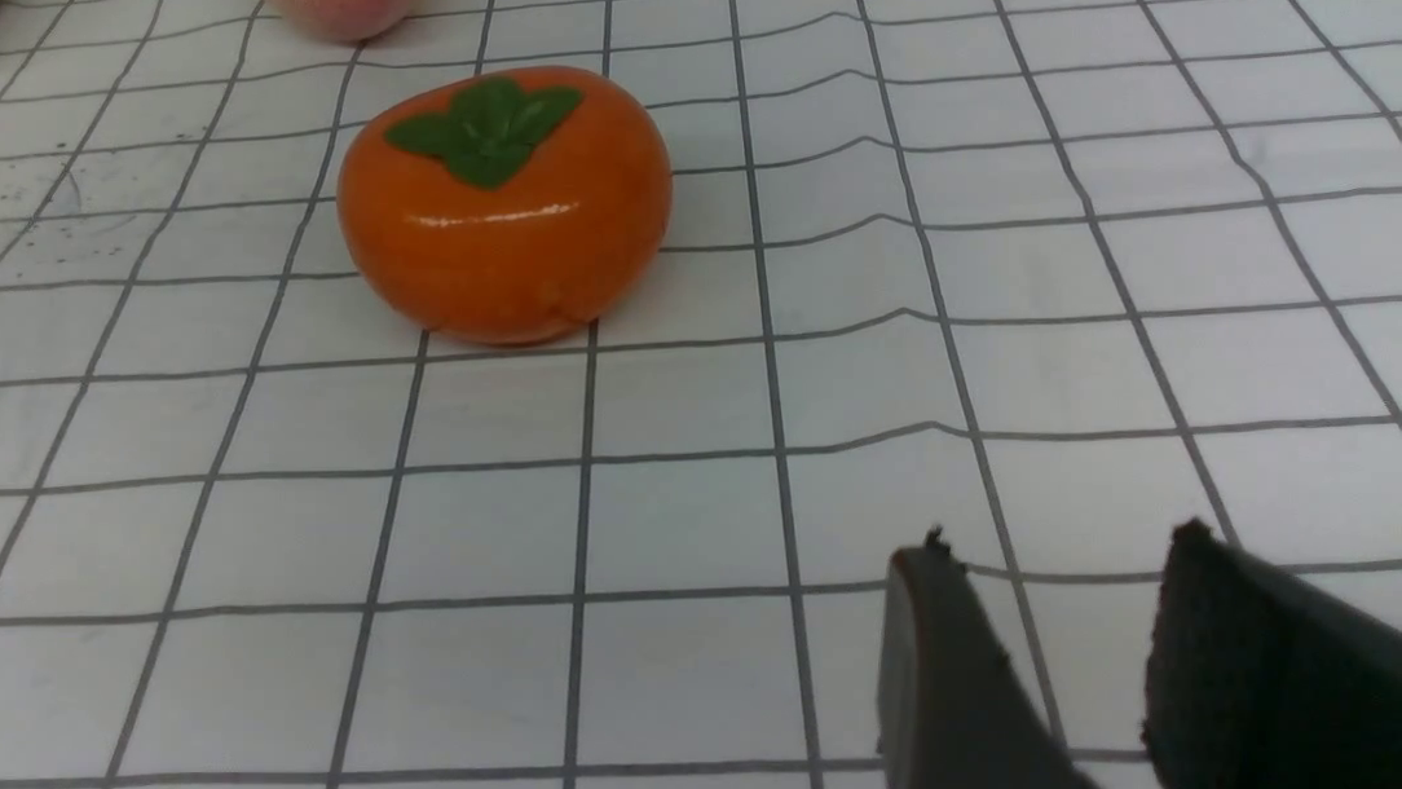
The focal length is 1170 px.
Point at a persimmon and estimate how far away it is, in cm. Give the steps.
Pixel: (507, 173)
Opposite edges: (352, 257), (669, 160)
Size in pixels = √((669 - 352)² + (257 - 160)²) = 332 px
Actual size ≈ 8.5 cm
Depth = focal length × actual size / size in pixels = 1170 × 8.5 / 332 = 30.0 cm
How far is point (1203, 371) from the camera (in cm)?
28.4
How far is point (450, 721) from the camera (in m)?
0.242
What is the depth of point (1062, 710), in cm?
22.7
